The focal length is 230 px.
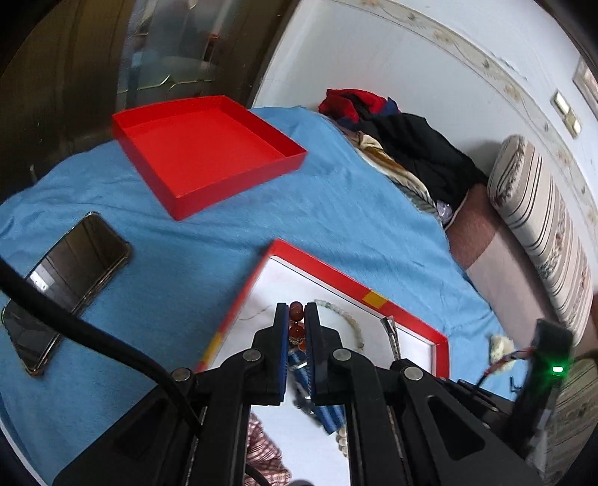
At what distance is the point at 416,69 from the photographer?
0.498 m

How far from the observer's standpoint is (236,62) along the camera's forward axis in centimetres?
59.1

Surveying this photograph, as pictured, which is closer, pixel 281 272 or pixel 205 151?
pixel 281 272

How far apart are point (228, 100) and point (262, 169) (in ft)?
0.767

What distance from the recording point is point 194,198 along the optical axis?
0.208 m

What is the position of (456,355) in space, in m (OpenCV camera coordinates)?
(0.255, 0.168, 0.273)

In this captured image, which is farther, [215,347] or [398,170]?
[398,170]

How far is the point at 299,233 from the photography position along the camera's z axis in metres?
0.273

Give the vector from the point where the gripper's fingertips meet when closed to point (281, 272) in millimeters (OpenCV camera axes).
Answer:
(-15, -13, 96)

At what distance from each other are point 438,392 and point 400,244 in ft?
1.098

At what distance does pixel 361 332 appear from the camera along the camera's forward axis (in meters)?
0.221

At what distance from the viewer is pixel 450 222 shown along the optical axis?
50.8cm

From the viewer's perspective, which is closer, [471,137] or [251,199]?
[251,199]

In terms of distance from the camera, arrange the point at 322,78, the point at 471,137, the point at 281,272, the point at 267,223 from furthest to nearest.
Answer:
1. the point at 322,78
2. the point at 471,137
3. the point at 267,223
4. the point at 281,272

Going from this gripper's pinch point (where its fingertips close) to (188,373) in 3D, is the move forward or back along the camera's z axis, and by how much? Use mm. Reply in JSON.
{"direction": "back", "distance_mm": 64}

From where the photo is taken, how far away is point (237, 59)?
58.1 centimetres

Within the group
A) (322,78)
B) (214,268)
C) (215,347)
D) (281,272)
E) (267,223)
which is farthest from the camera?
(322,78)

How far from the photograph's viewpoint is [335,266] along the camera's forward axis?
0.265 meters

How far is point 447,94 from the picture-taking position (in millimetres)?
489

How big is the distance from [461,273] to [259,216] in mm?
518

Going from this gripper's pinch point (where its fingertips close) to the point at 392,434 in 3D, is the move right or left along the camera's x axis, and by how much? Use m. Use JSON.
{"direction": "right", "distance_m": 0.025}

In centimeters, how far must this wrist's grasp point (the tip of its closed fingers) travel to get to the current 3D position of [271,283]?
8.7

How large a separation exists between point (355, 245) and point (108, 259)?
0.280 metres

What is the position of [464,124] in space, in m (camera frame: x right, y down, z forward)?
(0.540, -0.404, 0.508)

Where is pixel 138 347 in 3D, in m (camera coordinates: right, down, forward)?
(-0.119, 0.073, 0.131)

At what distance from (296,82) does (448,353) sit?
97.9 centimetres

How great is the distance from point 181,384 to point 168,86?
76.1 cm
